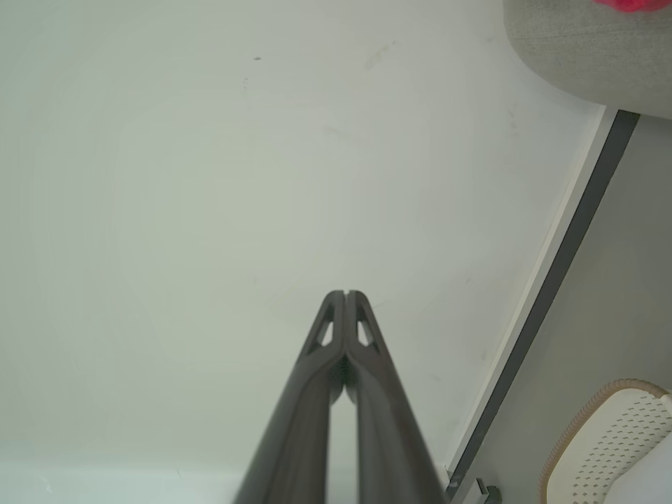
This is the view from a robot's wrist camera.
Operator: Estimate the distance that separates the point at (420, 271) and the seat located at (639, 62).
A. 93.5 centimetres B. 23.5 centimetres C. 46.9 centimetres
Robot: C.
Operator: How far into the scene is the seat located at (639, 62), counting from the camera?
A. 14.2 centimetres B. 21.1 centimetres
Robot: B.
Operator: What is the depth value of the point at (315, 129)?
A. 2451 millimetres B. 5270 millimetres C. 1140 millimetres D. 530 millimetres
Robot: D.
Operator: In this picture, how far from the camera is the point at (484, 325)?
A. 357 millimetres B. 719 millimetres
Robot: B.
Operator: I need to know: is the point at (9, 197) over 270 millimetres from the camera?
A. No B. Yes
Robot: B.
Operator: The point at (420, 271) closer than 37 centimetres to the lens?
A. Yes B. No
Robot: B.
